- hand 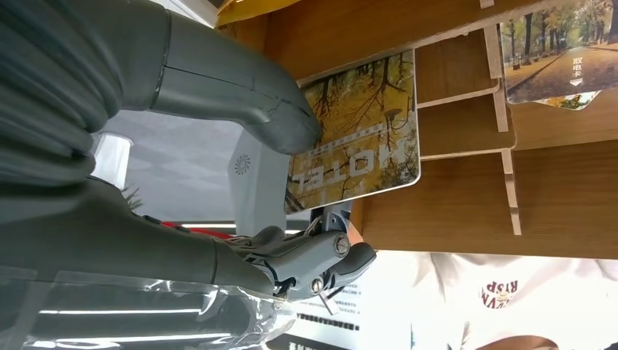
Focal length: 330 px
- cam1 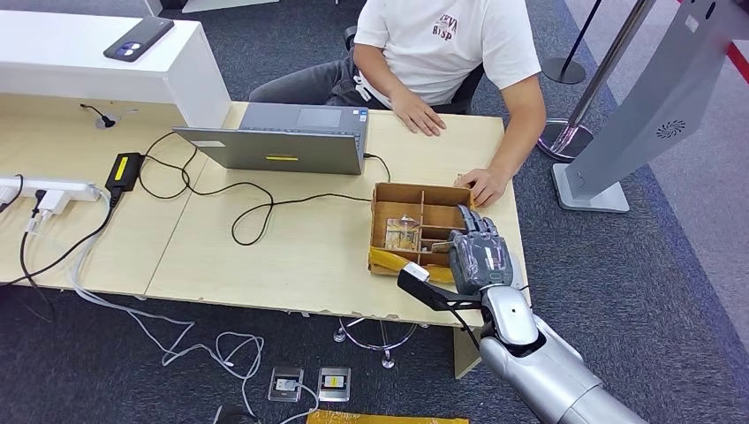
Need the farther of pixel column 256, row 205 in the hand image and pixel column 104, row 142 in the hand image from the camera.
pixel column 104, row 142 in the hand image

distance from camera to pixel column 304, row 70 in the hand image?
about 0.132 meters

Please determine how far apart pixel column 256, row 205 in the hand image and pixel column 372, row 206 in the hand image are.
about 1.170 meters

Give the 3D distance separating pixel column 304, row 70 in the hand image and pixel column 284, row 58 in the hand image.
about 0.016 meters

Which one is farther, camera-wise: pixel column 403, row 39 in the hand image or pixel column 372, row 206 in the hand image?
pixel column 372, row 206 in the hand image

